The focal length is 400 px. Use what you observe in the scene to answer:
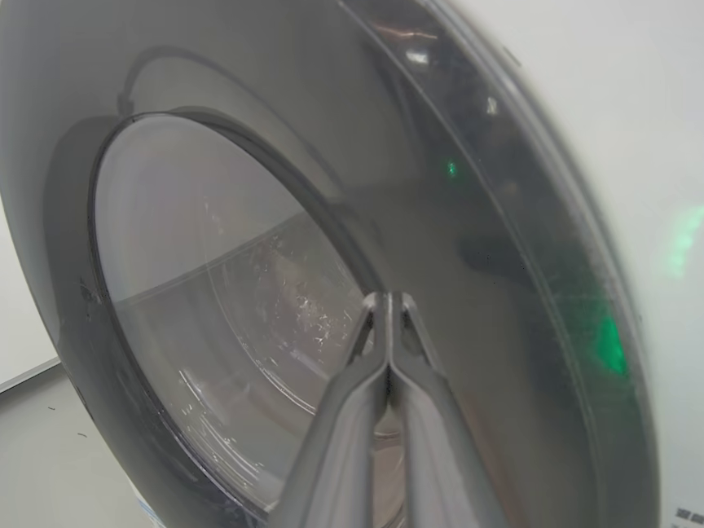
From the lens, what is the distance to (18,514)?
2.055 feet

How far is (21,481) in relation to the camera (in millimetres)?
686

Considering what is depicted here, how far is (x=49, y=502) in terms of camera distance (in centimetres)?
64.8

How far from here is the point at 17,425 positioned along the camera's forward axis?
2.672ft
